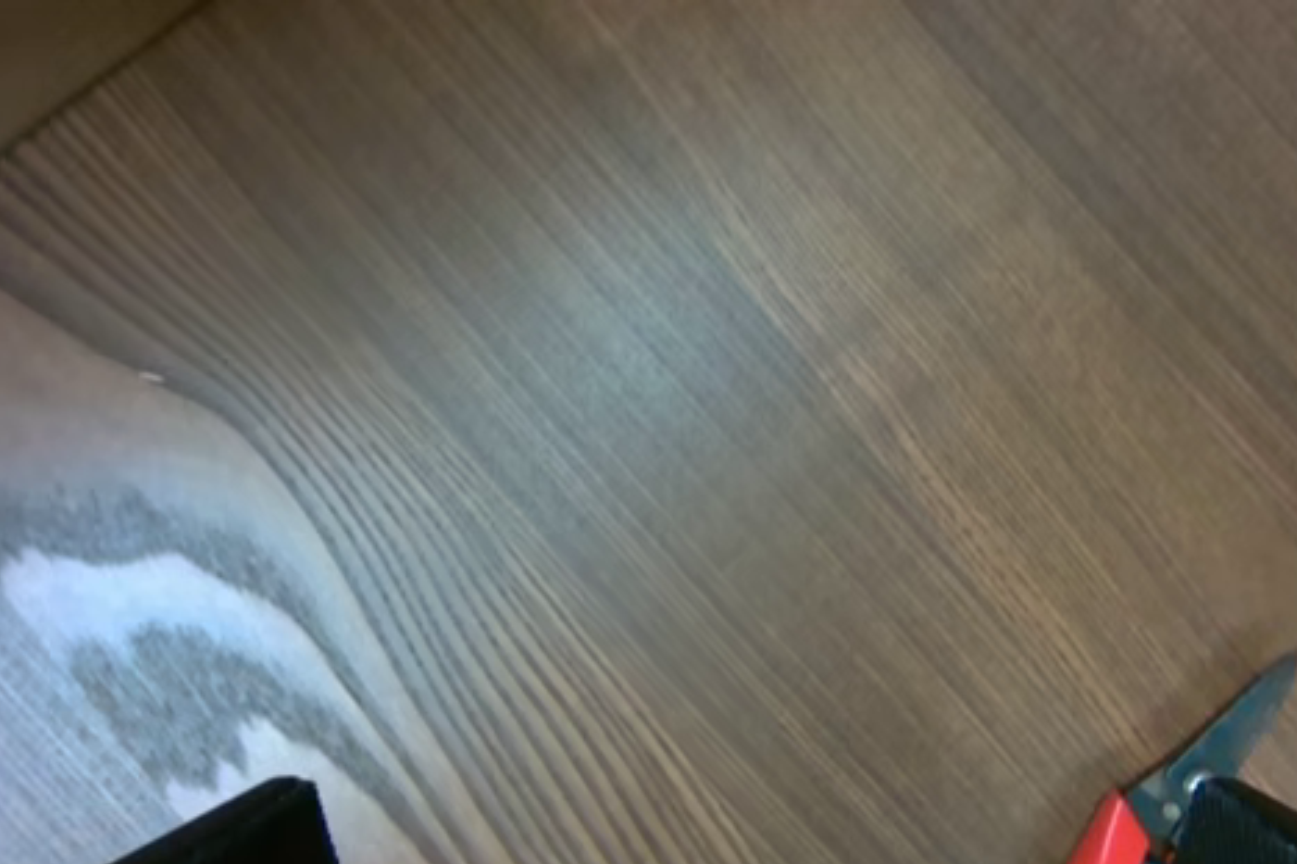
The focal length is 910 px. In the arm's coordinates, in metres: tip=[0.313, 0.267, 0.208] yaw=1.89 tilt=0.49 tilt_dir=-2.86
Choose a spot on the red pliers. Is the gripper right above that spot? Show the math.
Red pliers: at (1123, 857)
Spot straight below the gripper: (746, 621)
Offset right in the image ≈ 0.129 m
Offset up in the image ≈ -0.078 m
Image right, in the arm's axes = (cos(yaw), sin(yaw)) = (cos(1.89), sin(1.89)) = (-0.314, 0.949)
Image up, in the arm's axes = (-sin(yaw), cos(yaw)) = (-0.949, -0.314)
Move = offset right × image right + offset up × image up = 0.129 × (-0.314, 0.949) + (-0.078) × (-0.949, -0.314) = (0.034, 0.147) m
Target = tip + move = (0.313, 0.267) + (0.034, 0.147) = (0.347, 0.414) m
Length of the move = √(0.034² + 0.147²) = 0.151 m
Lined up (within 0.02 m)? 0.151 ≥ 0.02, so no
